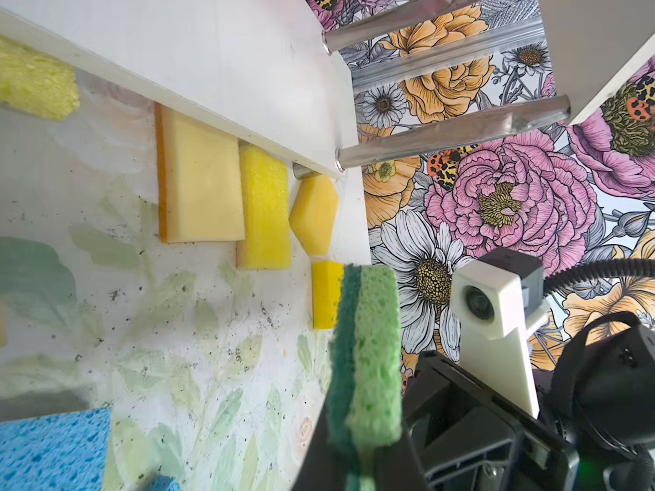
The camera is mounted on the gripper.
Operator: Discarding the one that sits higher in the picture, which of the pale yellow sponge located at (31, 76) or the light blue sponge located at (34, 461) is kept?
Robot: The light blue sponge.
Operator: Sweeping your eyes across from the left edge, would the pale yellow sponge located at (31, 76) be seen before or after the midpoint?
Robot: Before.
Operator: For the light blue sponge located at (34, 461) to be kept by the crop, which half of the frame should be trimmed off, left or right?
Robot: Right.
Operator: Which side of the image, left or right, is nearer to the pale yellow sponge located at (31, 76)?
Robot: Left.
